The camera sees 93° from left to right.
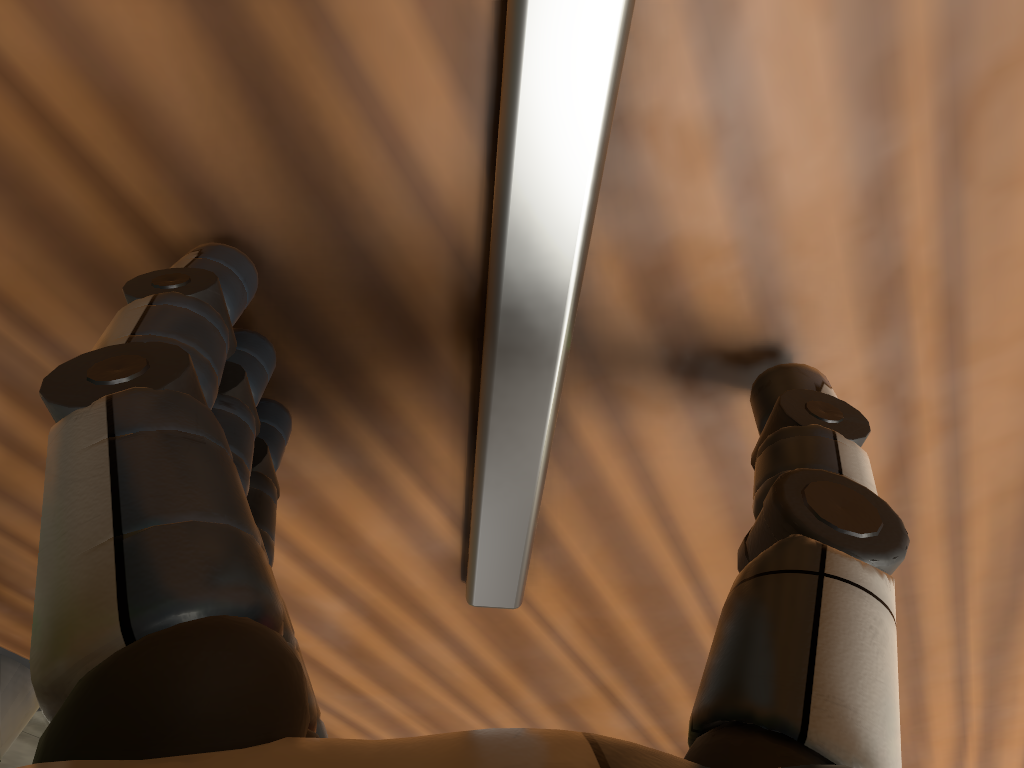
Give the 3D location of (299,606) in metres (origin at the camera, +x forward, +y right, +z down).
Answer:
(0.221, -0.097, 0.101)

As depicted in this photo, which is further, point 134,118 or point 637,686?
point 637,686

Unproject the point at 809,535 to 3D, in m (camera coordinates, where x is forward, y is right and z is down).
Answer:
(0.081, 0.050, 0.025)

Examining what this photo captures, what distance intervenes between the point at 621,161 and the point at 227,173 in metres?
0.095

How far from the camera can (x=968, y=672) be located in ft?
0.815

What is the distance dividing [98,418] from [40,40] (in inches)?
3.96

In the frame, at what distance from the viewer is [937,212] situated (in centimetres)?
12.0

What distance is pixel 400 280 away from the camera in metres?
0.132

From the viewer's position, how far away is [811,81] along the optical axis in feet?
0.345

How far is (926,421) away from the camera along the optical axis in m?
0.157

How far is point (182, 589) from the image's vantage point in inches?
1.68

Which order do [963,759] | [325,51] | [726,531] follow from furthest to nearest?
1. [963,759]
2. [726,531]
3. [325,51]

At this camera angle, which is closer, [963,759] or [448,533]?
[448,533]

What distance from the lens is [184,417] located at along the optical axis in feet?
0.209

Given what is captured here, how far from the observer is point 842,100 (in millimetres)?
107

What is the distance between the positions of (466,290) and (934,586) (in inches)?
9.26

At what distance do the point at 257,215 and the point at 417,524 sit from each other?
121 millimetres

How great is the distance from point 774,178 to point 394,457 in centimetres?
13.8

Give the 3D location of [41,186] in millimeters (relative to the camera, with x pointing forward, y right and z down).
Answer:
(119, -116, -49)

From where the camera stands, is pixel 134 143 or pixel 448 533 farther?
pixel 448 533

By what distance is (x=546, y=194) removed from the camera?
0.108 meters

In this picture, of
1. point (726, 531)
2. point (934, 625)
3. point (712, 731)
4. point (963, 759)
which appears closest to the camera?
point (712, 731)

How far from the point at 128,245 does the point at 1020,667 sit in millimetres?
417
